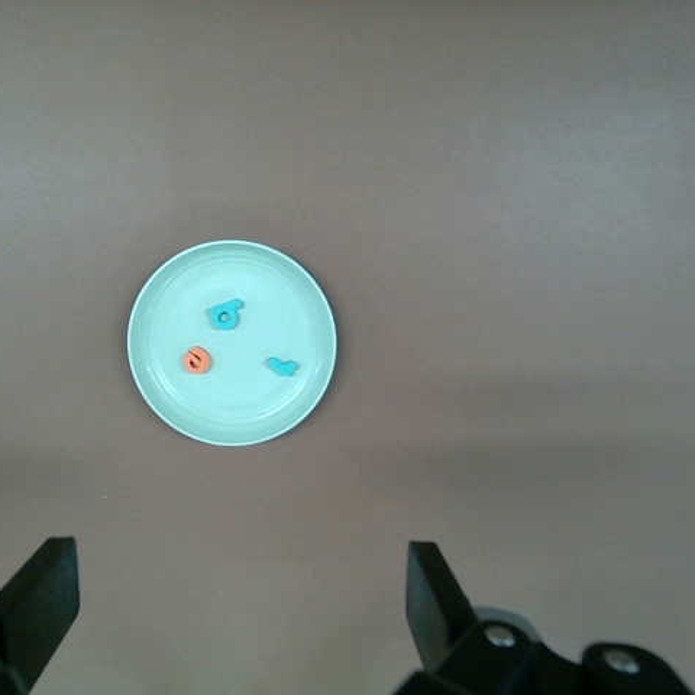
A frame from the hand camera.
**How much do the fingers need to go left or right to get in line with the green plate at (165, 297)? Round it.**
Left by 10 centimeters.

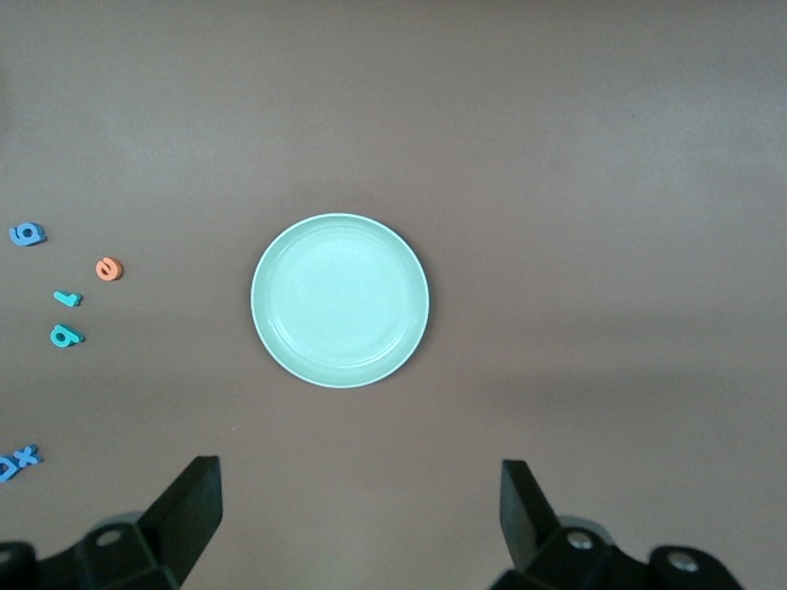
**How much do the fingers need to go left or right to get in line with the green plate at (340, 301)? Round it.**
Left by 5 centimeters.

